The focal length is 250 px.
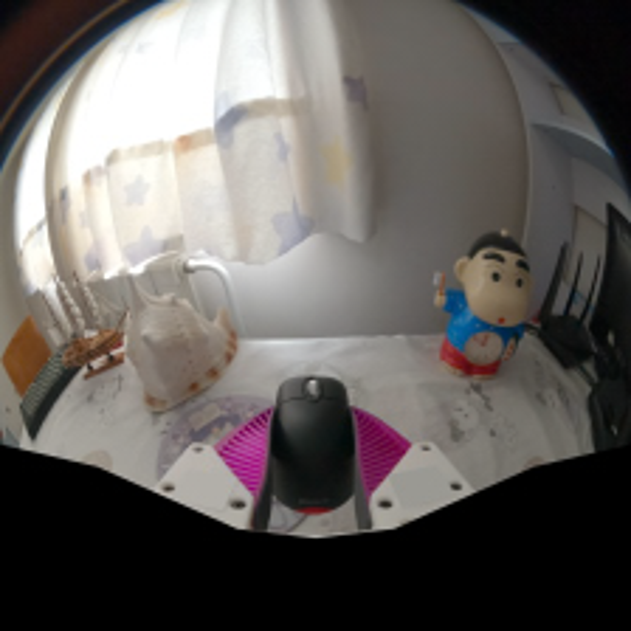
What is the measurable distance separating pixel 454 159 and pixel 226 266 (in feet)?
2.21

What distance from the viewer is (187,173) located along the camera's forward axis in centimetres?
40.2

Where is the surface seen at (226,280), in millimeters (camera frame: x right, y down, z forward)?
(-229, -88, 604)

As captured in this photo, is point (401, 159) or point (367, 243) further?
point (367, 243)

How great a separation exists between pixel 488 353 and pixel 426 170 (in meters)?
0.43

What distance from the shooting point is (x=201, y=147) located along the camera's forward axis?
1.227 feet

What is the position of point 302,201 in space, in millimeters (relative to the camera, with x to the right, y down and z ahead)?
(-29, -249, 503)

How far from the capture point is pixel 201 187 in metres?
0.42

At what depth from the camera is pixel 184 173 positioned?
401 mm

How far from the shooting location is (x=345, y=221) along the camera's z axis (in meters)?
0.49

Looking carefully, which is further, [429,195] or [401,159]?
[429,195]

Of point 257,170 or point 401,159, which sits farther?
point 401,159

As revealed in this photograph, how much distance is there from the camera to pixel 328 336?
29.78 inches

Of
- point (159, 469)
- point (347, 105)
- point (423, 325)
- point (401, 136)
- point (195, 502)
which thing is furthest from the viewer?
point (423, 325)

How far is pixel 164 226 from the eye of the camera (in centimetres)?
55.6

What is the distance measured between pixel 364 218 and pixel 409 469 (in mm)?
463

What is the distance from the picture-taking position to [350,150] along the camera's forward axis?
1.251 feet

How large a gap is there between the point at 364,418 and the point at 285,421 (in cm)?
4.4

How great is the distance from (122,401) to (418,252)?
0.74 meters

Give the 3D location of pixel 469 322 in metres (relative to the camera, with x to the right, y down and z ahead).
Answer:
(0.219, 0.011, 0.303)

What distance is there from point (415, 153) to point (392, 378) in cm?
49.4

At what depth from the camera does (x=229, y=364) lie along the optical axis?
401 millimetres

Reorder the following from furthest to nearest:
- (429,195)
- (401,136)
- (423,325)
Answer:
(423,325) → (429,195) → (401,136)
